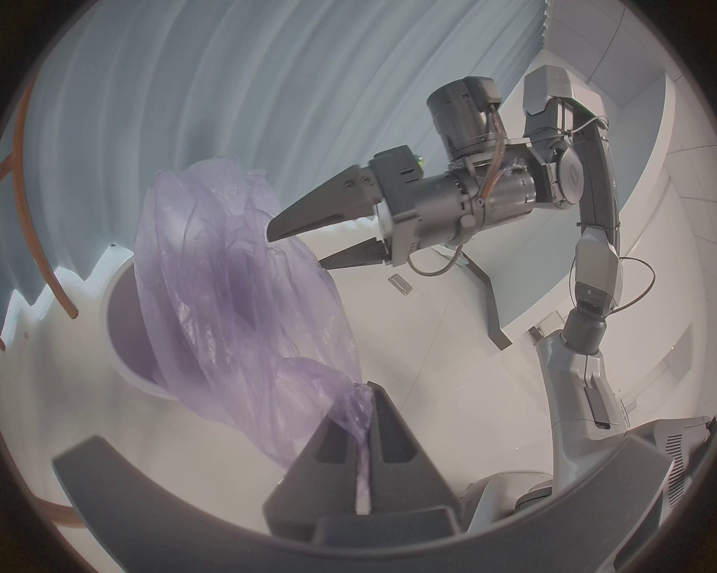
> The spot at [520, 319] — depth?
876mm
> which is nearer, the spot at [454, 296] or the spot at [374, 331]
the spot at [374, 331]
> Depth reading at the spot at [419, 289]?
975mm
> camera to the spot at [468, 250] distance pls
1783mm
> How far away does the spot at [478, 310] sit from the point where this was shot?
1189mm
